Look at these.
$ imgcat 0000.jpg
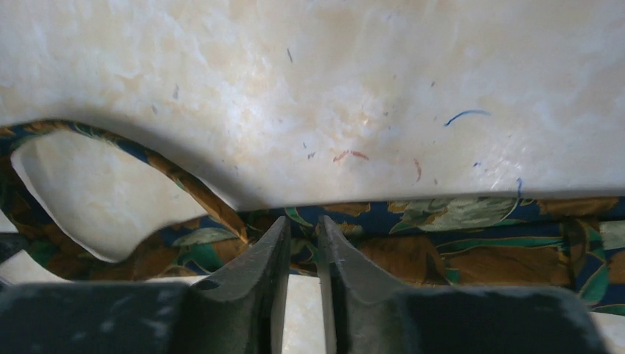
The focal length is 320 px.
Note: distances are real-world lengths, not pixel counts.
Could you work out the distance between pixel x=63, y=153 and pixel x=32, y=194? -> about 7.9 cm
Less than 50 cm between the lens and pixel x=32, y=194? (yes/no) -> yes
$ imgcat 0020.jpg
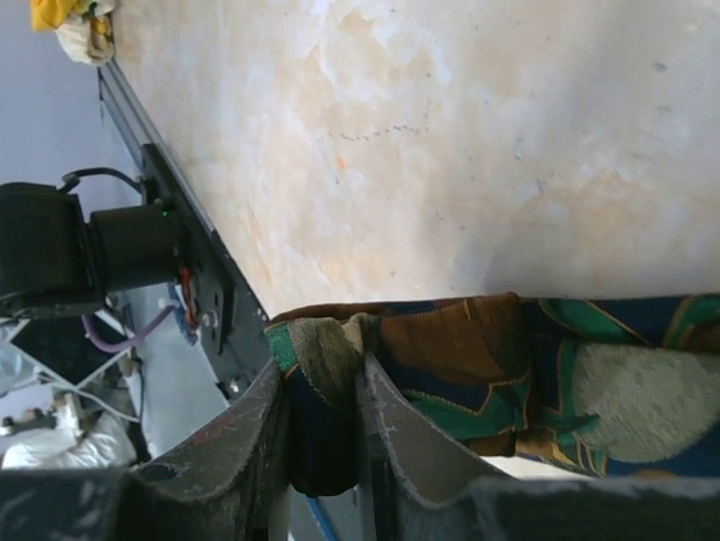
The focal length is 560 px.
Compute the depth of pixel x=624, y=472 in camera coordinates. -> about 12.6 cm
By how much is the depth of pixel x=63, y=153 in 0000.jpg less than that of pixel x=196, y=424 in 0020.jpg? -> 25.3 cm
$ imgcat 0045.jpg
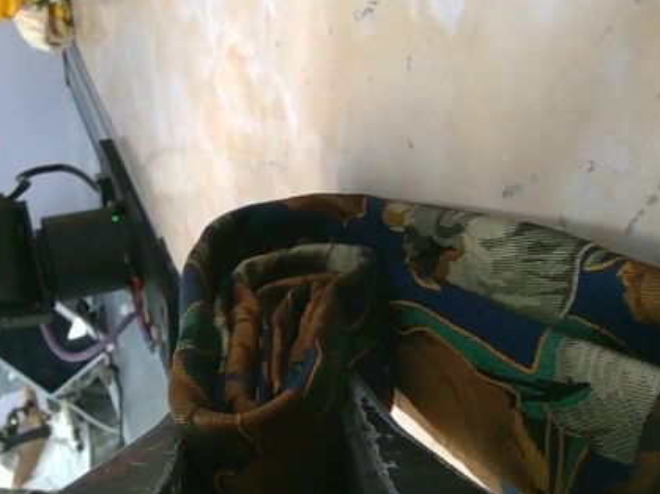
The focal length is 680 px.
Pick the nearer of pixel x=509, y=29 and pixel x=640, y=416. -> pixel x=640, y=416
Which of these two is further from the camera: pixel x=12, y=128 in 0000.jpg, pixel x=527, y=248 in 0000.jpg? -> pixel x=12, y=128 in 0000.jpg
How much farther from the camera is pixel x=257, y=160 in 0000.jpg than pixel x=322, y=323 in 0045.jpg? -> 9.5 cm
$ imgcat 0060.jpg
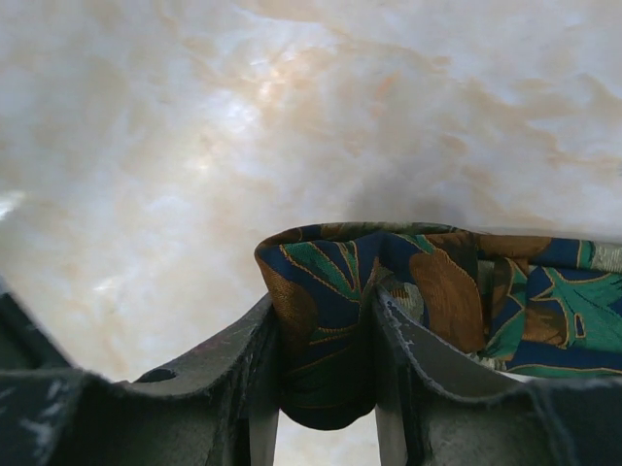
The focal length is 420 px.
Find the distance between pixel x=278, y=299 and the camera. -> about 11.8 cm
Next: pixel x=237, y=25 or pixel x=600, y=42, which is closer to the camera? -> pixel x=600, y=42
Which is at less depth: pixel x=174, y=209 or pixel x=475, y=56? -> pixel x=475, y=56
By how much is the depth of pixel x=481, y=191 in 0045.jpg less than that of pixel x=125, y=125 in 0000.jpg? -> 11.3 cm
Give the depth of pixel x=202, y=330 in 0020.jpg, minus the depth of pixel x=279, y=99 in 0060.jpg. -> 22.6 cm
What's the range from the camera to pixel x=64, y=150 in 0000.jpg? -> about 28.4 cm
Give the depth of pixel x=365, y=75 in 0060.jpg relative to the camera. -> about 18.7 cm
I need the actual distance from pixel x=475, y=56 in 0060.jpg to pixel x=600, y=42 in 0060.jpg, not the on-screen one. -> about 4.7 cm
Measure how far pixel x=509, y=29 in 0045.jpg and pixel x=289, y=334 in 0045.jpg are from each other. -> about 6.7 cm
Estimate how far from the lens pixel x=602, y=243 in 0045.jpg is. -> about 11.2 cm
